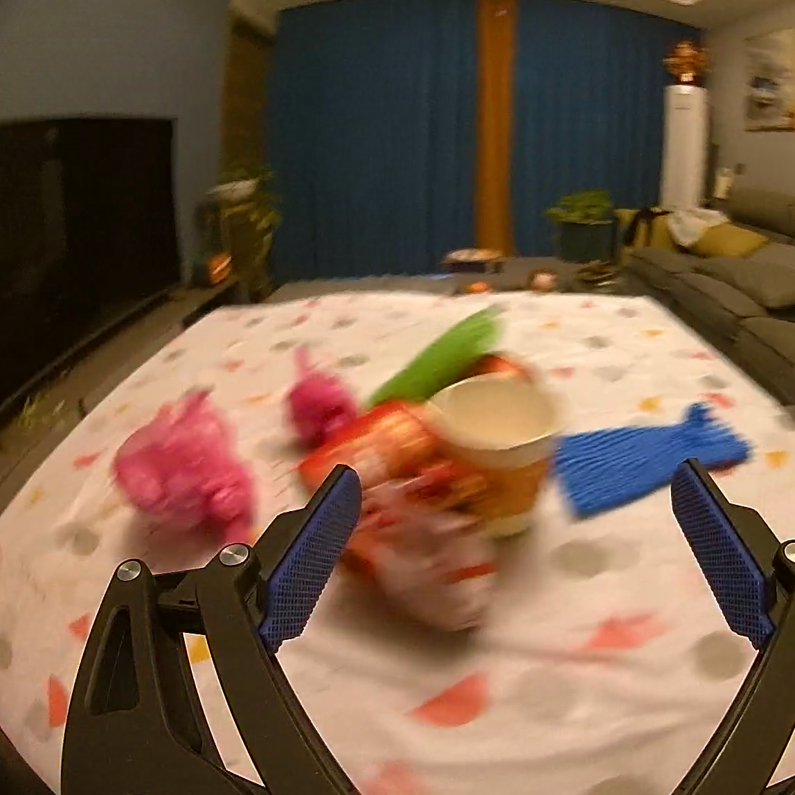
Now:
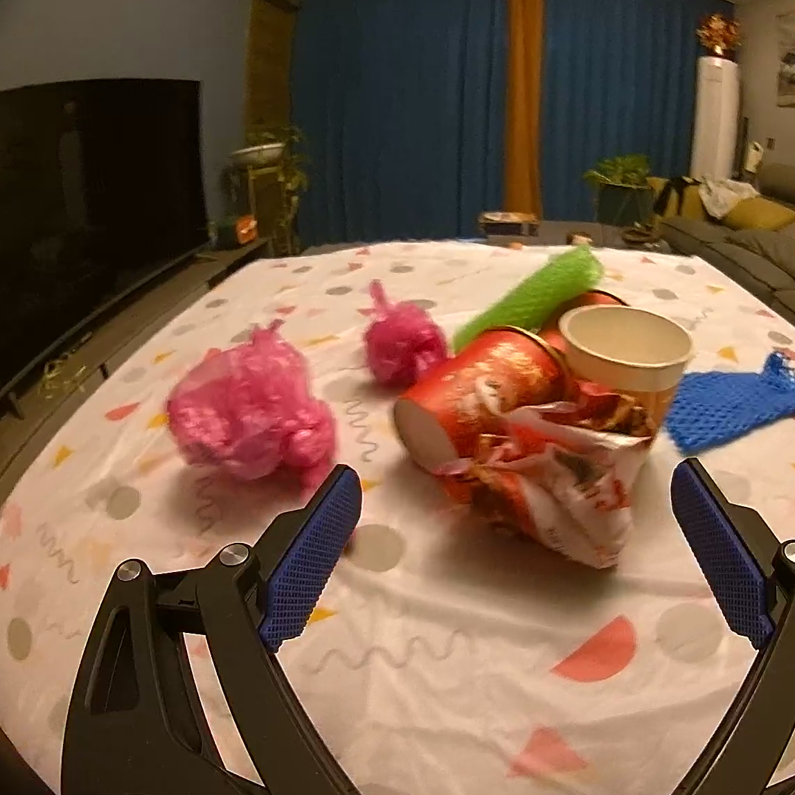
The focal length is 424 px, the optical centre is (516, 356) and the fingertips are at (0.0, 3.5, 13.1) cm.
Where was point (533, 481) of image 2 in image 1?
[393, 548]
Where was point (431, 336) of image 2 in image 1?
[340, 402]
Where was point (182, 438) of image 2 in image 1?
[128, 491]
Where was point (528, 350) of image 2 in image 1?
[411, 423]
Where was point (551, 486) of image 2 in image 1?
[406, 555]
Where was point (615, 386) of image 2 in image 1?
[473, 463]
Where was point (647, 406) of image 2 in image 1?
[501, 484]
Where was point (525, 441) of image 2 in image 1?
[387, 512]
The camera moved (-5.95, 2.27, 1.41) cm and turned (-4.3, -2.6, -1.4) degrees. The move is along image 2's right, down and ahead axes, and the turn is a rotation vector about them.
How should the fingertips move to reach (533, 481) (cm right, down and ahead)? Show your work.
In image 1: (393, 548)
Lens distortion: too large to triangulate
Depth by eye: about 16.9 cm
Right of the camera = (x - centre x) * depth / focal length = (533 - 516) * 16.9 / 424 = 0.7 cm
Down from the camera = (y - centre y) * depth / focal length = (481 - 356) * 16.9 / 424 = 5.0 cm
From the fingertips = (right, down, depth) - fingertips = (0.7, 5.0, 16.9) - (0.0, 3.5, 13.1) = (0.7, 1.5, 3.8) cm
Between the fingers? no
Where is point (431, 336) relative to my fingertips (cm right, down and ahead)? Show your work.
In image 1: (340, 402)
Lens distortion: too large to triangulate
Depth by eye: about 29.5 cm
Right of the camera: about -6.1 cm
Down from the camera: about -1.4 cm
From the fingertips = (right, down, depth) - fingertips = (-6.1, -1.4, 29.5) - (0.0, 3.5, 13.1) = (-6.1, -4.9, 16.4) cm
Between the fingers? no
